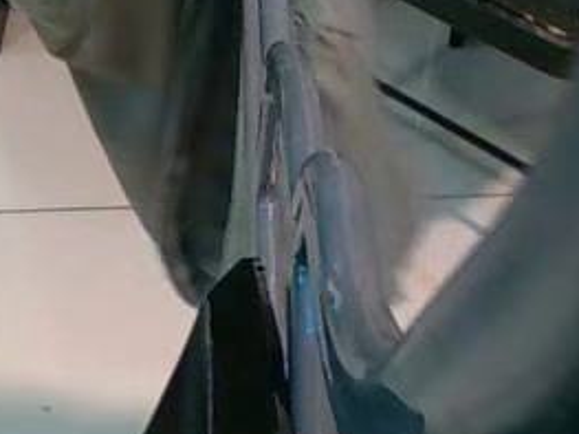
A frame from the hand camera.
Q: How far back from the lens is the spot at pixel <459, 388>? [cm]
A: roughly 6.7 cm
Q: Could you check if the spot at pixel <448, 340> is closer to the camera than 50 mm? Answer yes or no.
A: no
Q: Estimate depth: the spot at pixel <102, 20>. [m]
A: roughly 0.271 m
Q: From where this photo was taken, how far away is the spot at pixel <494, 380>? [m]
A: roughly 0.065 m
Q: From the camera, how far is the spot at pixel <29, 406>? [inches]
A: roughly 35.5 in
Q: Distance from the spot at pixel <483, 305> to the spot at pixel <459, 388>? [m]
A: roughly 0.007 m
